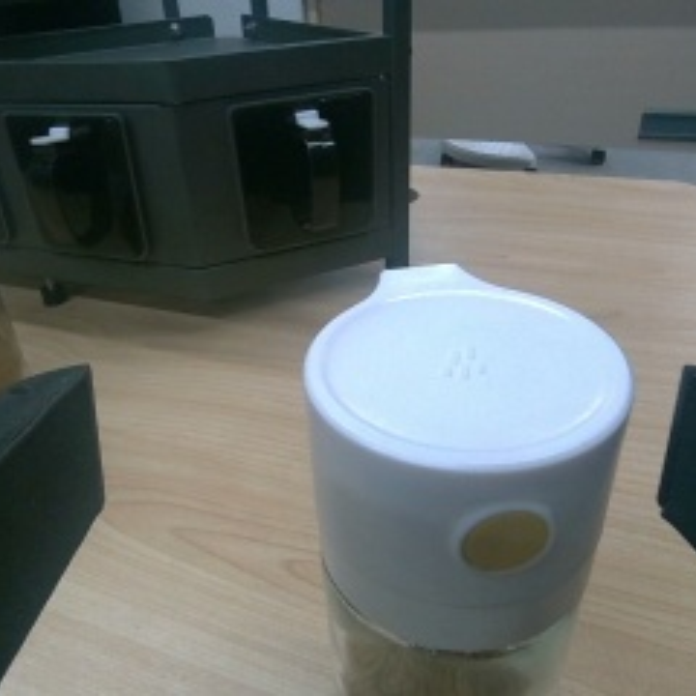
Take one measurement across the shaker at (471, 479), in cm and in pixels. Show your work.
True size ~ 4.6 cm
Endpoints: (314, 479), (610, 479)
Size in the image = 610 - 314 = 296 px
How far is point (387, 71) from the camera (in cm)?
30.6
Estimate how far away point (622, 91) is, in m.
1.538
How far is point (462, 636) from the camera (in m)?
0.108
